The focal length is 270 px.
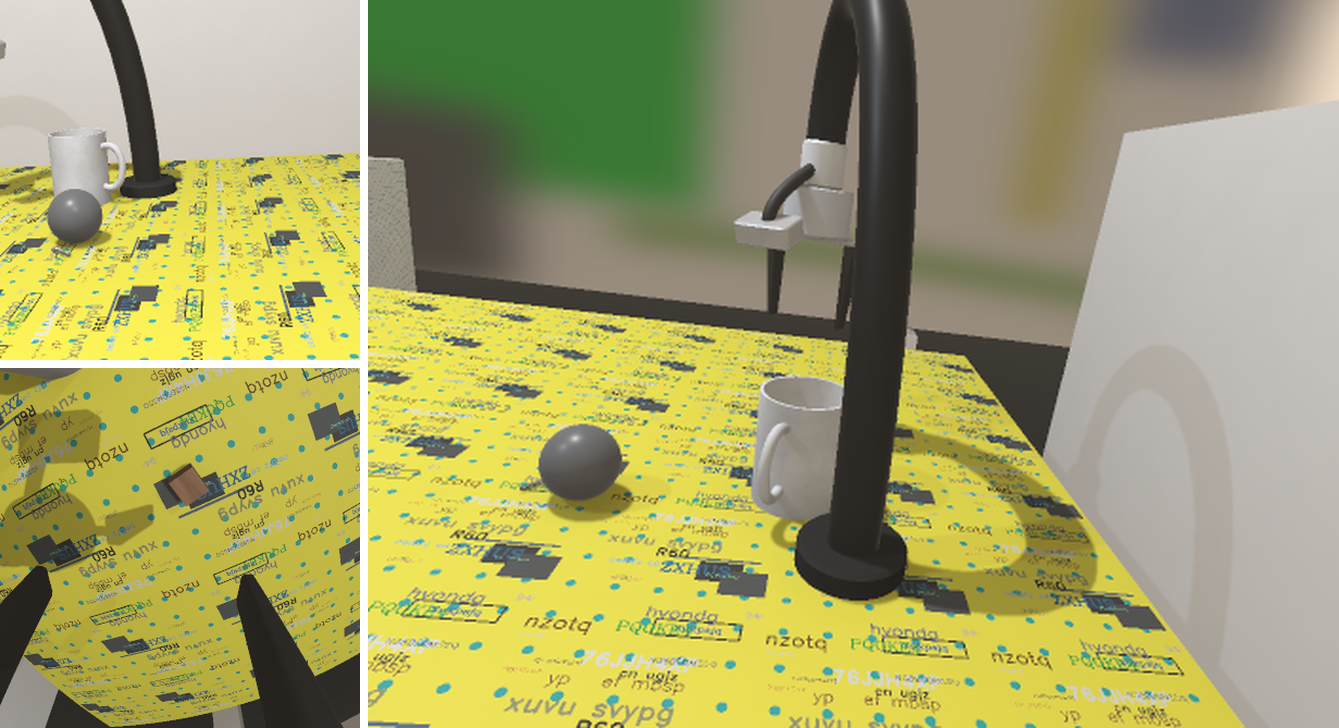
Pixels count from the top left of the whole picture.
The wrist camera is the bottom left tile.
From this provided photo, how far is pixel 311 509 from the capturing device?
0.239 metres

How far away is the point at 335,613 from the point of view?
0.314 m

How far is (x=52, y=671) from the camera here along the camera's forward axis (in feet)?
1.186

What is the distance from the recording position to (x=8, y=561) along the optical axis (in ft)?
0.845

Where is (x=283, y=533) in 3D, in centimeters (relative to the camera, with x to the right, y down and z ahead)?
(10.2, -1.1, 25.0)

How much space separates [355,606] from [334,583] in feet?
0.242

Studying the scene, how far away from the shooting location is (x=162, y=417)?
19.3 cm

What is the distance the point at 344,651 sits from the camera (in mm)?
365

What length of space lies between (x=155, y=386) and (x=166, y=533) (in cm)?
13.0

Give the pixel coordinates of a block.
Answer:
[188,484]

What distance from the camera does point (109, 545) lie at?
24.9cm

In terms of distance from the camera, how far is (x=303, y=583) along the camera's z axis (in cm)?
28.3

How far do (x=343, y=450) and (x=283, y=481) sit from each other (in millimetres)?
72

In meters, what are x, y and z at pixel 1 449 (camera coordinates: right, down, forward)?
(-0.169, -0.087, 0.197)
